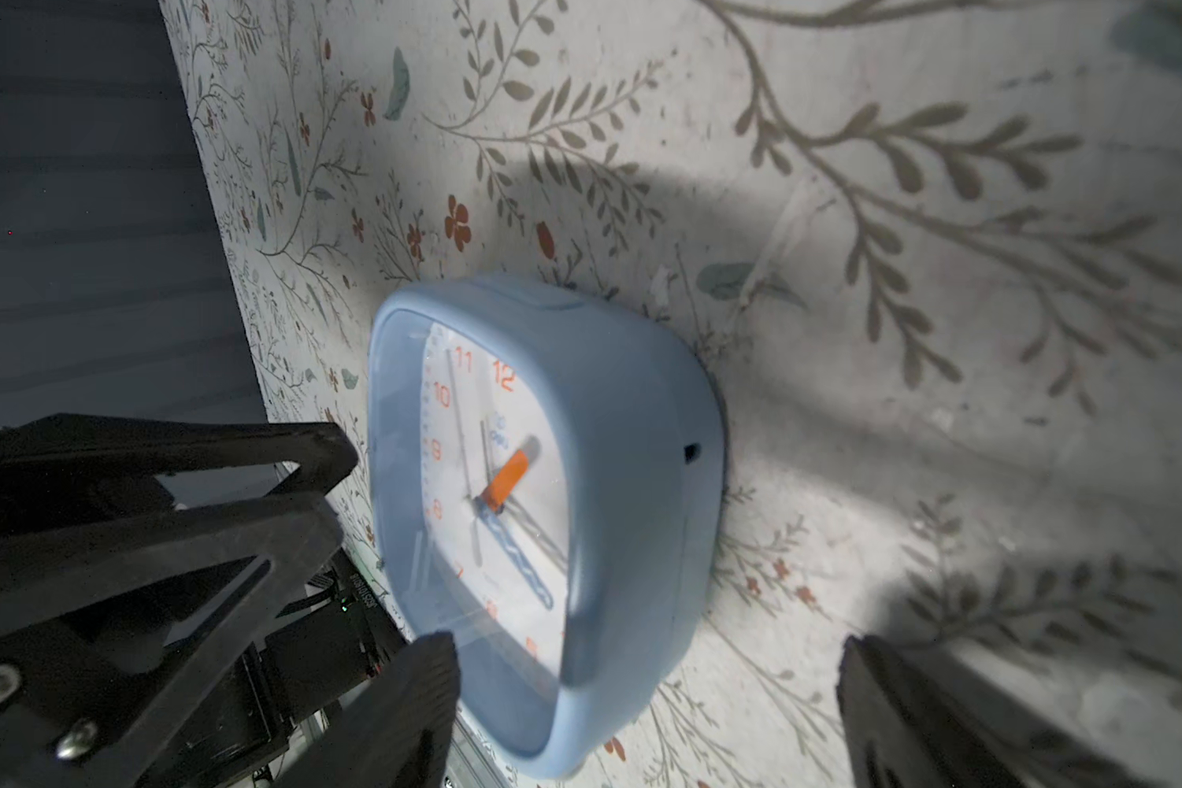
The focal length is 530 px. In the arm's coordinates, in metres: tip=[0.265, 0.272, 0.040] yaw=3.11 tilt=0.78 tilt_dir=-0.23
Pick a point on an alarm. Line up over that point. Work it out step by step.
Alarm: pixel (483, 379)
Going straight down, the gripper lands at: (760, 570)
Error right in the image ≈ -0.079 m
Error up in the image ≈ 0.027 m
Image right, in the arm's axes = (cos(yaw), sin(yaw)) = (cos(3.11), sin(3.11)) = (-1.000, 0.032)
Image up, in the arm's axes = (-sin(yaw), cos(yaw)) = (-0.032, -1.000)
Move = error right * image right + error up * image up = -0.079 * (-1.000, 0.032) + 0.027 * (-0.032, -1.000) = (0.078, -0.030) m
Goal = tip + move = (0.265, 0.272) + (0.078, -0.030) = (0.343, 0.242) m
Distance to move = sqrt(0.078^2 + (-0.030)^2) = 0.084 m
Lined up before the move (within 0.02 m)? 0.084 >= 0.02, so no
